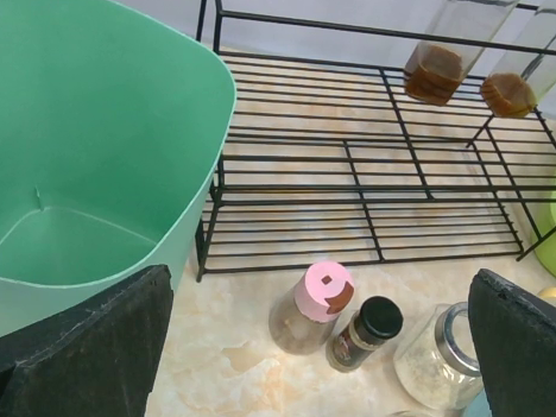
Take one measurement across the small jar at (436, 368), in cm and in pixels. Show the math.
Actual size ≈ 9.0 cm
Opposite edges: (427, 321), (445, 409)
Size in the image = sqrt((445 - 427)^2 + (409 - 321)^2) = 90 px
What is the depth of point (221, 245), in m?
0.57
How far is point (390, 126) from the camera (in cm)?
75.9
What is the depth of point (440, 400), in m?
0.49
